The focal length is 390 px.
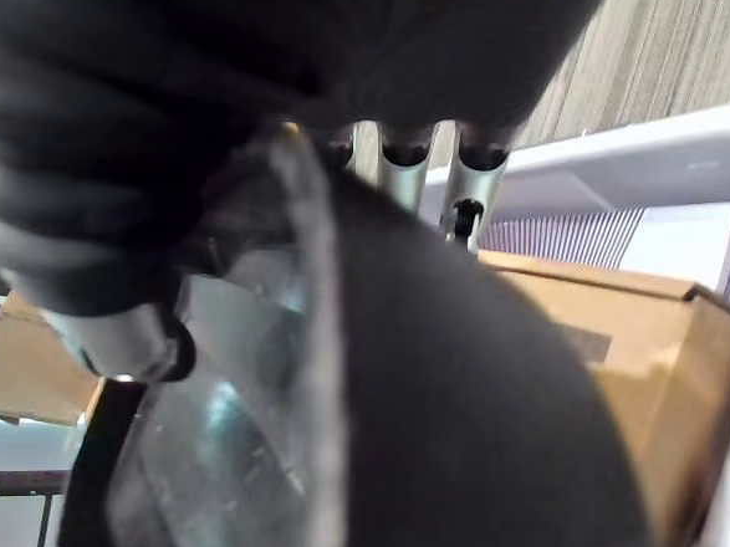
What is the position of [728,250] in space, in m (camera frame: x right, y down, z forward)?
(0.237, -0.014, 0.270)

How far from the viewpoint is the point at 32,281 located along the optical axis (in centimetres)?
5.8

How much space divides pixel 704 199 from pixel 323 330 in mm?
328

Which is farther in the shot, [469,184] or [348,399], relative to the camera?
[469,184]

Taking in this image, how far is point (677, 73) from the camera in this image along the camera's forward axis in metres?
0.758

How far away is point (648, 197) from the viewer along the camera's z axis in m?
0.313

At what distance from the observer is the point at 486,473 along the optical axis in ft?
0.221

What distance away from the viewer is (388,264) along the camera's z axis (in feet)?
0.265

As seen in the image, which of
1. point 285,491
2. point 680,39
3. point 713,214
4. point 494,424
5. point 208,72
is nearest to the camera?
point 208,72

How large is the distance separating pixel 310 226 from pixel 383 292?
0.063ft

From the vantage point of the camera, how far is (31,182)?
49 millimetres

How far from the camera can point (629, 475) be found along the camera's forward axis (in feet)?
0.306

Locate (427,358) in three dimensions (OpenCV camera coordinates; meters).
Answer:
(0.012, 0.016, 0.074)

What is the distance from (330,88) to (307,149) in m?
0.015

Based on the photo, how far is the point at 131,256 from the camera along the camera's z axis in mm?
61

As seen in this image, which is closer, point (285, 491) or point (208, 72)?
point (208, 72)

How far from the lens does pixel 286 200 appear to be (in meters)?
0.076

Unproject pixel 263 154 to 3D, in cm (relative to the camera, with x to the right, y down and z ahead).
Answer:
(-1.9, -2.1, 7.2)

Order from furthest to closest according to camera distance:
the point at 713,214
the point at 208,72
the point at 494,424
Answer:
1. the point at 713,214
2. the point at 494,424
3. the point at 208,72

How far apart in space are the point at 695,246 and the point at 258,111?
0.331m

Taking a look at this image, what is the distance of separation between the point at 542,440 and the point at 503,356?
1.8cm

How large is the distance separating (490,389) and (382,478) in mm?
29

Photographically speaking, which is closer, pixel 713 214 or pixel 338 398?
pixel 338 398
